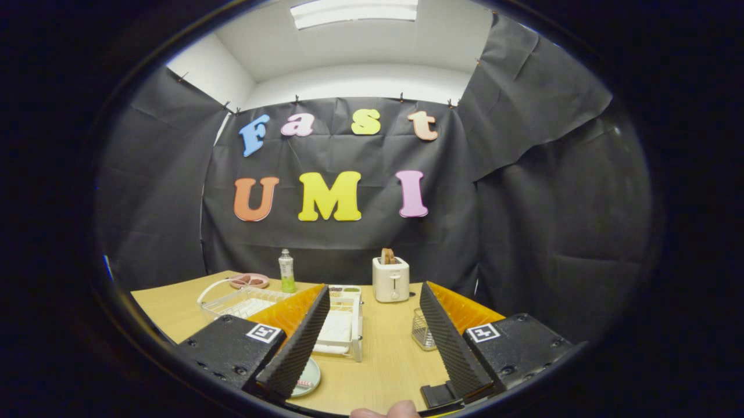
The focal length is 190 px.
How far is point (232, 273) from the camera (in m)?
0.767
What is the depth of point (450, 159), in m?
1.059
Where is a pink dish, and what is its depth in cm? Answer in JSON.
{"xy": [248, 280], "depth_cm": 67.9}
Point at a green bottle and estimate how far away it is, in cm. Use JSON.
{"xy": [286, 271], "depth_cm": 64.8}
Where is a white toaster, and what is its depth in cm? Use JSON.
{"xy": [390, 280], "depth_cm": 60.3}
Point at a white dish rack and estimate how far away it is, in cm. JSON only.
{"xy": [343, 325], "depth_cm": 39.7}
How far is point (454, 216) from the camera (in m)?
1.005
